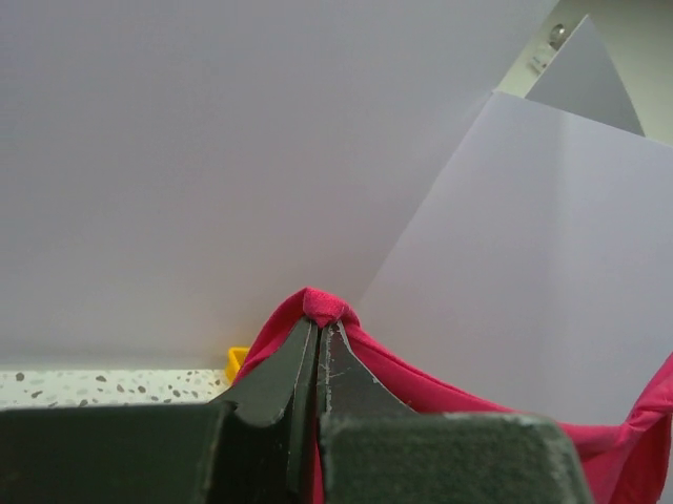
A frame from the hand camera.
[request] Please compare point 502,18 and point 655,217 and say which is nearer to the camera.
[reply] point 655,217
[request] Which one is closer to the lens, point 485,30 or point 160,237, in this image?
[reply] point 160,237
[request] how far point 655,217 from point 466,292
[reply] 39.9 centimeters
